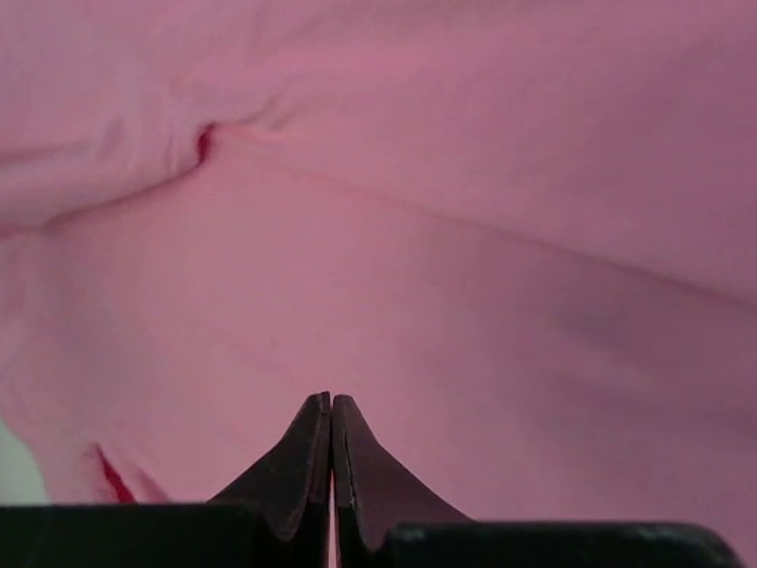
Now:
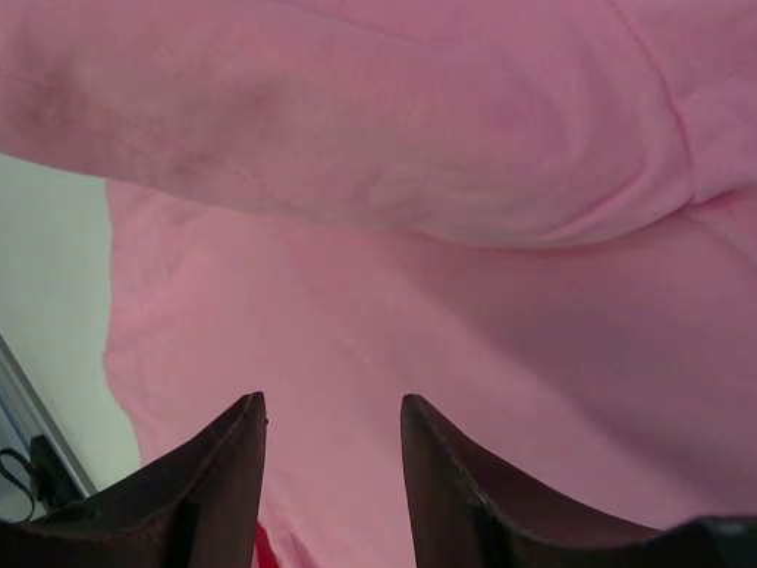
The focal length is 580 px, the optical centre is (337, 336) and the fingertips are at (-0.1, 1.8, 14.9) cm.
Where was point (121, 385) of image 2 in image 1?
[9, 414]
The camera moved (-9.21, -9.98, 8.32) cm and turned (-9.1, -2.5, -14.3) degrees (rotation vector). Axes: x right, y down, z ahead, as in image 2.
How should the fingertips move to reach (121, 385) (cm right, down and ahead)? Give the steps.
Same point in image 1: (9, 414)
Lens distortion: small
With the camera's turn undone = (9, 414) rotated by (9.1, 2.5, 14.3) degrees = (43, 243)
Disparity in y = 243 - 385 = -142 px
Pixels from centre = 243 - 336 = -93 px
Depth = (focal length * move down - pixels from centre * move ahead) / disparity = (580 * (-9.98) - (-93) * 8.32) / (-142) = (-5788.4 - (-773.76)) / (-142) = -5014.64 / (-142) = 35.3 cm
Right of the camera = (x - centre x) * depth / focal length = (121 - 337) * 35.3 / 580 = -13.1 cm
Down from the camera = (y - centre y) * depth / focal length = (385 - 336) * 35.3 / 580 = 3.0 cm
From the fingertips = (right, down, depth) - fingertips = (-13.1, 3.0, 35.3) - (-0.1, 1.8, 14.9) = (-13.0, 1.2, 20.4) cm
If I closed now, would that point be between the fingertips? no
